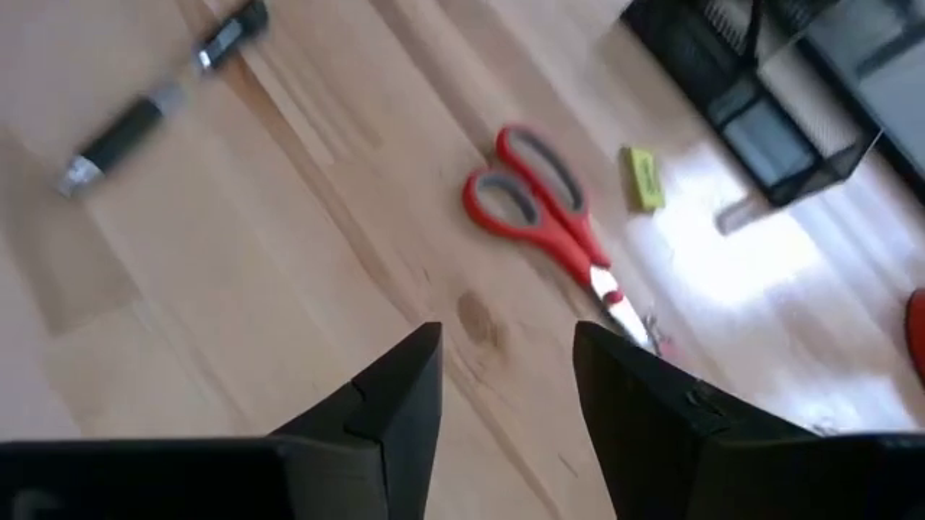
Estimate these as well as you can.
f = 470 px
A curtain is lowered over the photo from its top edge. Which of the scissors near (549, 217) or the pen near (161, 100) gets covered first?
the pen
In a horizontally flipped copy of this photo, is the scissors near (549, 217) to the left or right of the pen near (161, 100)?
left
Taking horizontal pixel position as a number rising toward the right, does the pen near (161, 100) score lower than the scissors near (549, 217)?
yes
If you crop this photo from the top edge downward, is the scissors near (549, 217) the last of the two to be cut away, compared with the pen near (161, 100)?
yes
